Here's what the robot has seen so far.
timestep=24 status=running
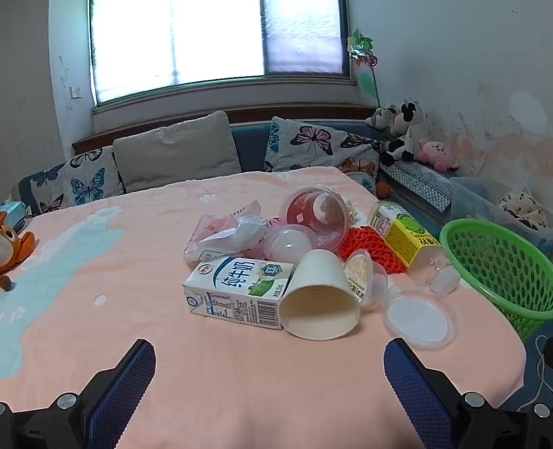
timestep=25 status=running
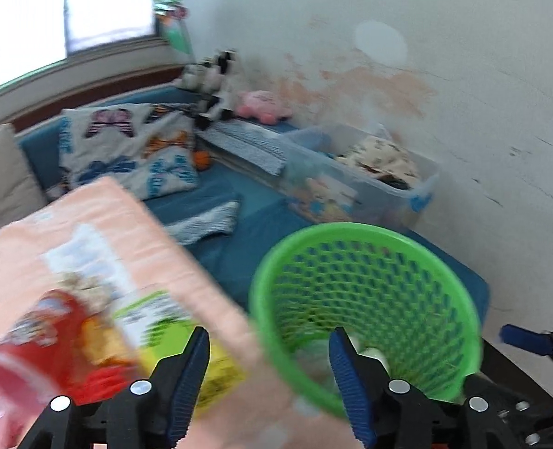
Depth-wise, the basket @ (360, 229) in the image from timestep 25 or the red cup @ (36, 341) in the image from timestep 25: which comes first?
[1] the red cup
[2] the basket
1
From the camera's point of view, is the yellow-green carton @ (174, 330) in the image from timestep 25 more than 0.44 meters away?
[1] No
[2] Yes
1
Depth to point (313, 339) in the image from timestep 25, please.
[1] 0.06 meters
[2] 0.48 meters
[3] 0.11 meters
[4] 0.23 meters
2
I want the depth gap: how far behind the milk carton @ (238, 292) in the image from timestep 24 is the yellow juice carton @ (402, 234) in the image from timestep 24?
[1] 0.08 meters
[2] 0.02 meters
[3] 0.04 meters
1
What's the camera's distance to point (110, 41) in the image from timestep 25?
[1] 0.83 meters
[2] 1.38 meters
2
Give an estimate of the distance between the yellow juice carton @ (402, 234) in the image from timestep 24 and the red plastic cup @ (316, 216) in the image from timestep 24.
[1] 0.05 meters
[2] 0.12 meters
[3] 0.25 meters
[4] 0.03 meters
2
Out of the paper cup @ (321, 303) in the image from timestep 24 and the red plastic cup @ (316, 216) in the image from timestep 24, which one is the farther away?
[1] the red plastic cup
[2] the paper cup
1
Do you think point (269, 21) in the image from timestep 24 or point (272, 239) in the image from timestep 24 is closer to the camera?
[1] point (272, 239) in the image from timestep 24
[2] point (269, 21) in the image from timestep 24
1
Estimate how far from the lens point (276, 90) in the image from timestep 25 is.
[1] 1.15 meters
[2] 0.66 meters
1
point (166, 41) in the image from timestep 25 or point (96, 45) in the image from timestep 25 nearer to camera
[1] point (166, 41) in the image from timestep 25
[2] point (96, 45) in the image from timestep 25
2
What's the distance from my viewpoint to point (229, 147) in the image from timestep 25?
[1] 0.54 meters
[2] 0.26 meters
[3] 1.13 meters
3
